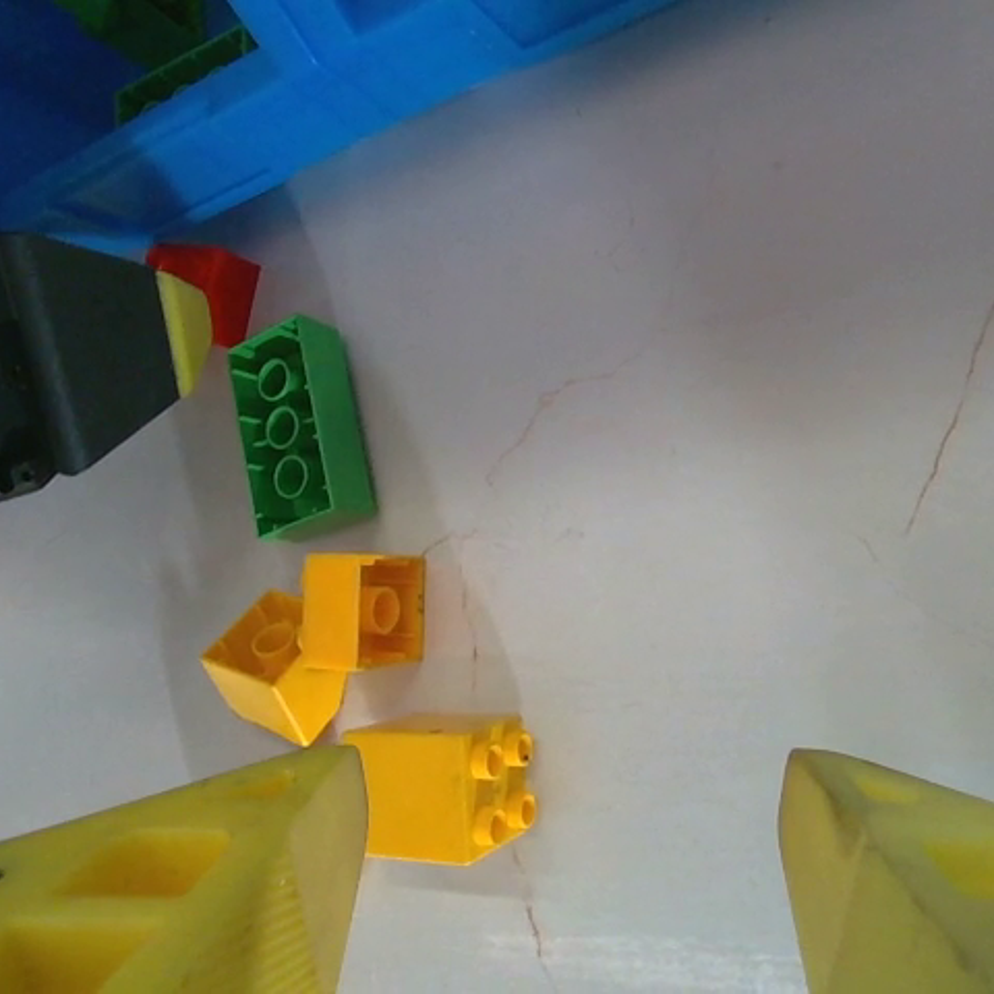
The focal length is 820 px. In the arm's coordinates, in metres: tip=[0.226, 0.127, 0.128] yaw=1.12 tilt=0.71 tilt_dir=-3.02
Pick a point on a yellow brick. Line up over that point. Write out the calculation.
Yellow brick: at (363, 599)
Where the gripper would land: (776, 685)
Error right in the image ≈ -0.107 m
Error up in the image ≈ 0.021 m
Image right, in the arm's axes = (cos(yaw), sin(yaw)) = (cos(1.12), sin(1.12)) = (0.436, 0.900)
Image up, in the arm's axes = (-sin(yaw), cos(yaw)) = (-0.900, 0.436)
Move = error right × image right + error up × image up = -0.107 × (0.436, 0.900) + 0.021 × (-0.900, 0.436) = (-0.066, -0.087) m
Target = tip + move = (0.226, 0.127) + (-0.066, -0.087) = (0.160, 0.040) m
Length of the move = √((-0.066)² + (-0.087)²) = 0.109 m
Already lined up (within 0.02 m)? 0.109 ≥ 0.02, so no
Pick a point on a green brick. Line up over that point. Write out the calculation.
Green brick: at (303, 440)
Where the gripper would land: (776, 685)
Error right in the image ≈ -0.135 m
Error up in the image ≈ 0.068 m
Image right, in the arm's axes = (cos(yaw), sin(yaw)) = (cos(1.12), sin(1.12)) = (0.436, 0.900)
Image up, in the arm's axes = (-sin(yaw), cos(yaw)) = (-0.900, 0.436)
Move = error right × image right + error up × image up = -0.135 × (0.436, 0.900) + 0.068 × (-0.900, 0.436) = (-0.120, -0.092) m
Target = tip + move = (0.226, 0.127) + (-0.120, -0.092) = (0.106, 0.035) m
Length of the move = √((-0.120)² + (-0.092)²) = 0.151 m
Already lined up (within 0.02 m)? 0.151 ≥ 0.02, so no
